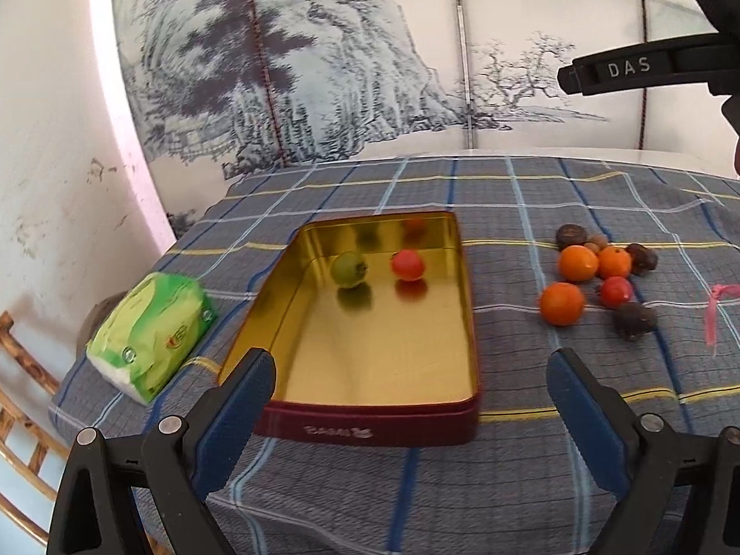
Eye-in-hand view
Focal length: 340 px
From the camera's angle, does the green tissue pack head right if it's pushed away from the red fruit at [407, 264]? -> no
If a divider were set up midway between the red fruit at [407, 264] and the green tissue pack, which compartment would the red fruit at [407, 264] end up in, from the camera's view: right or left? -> right
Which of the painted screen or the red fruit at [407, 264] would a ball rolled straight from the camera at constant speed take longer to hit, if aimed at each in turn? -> the painted screen
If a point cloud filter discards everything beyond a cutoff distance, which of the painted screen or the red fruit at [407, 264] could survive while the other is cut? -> the red fruit
